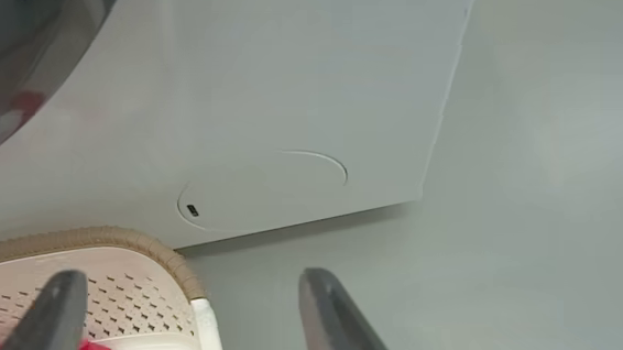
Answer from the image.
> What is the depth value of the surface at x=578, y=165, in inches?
Maybe 16.7 inches.
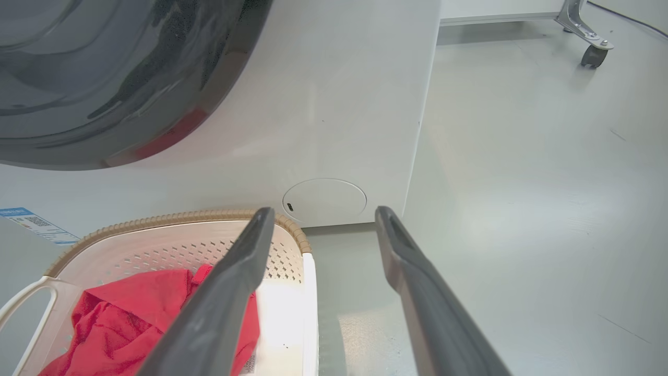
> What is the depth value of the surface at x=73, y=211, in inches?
Maybe 13.3 inches.
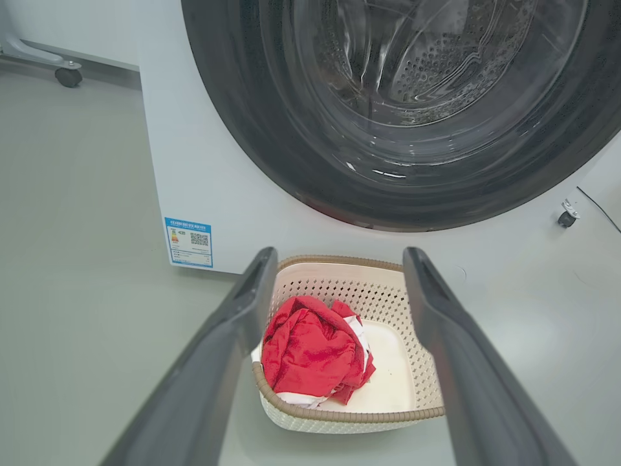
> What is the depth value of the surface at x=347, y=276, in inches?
Maybe 21.0 inches.
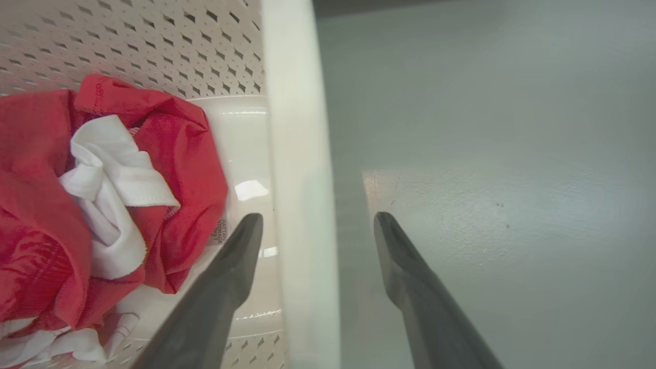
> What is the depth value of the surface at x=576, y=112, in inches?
Maybe 6.9 inches.
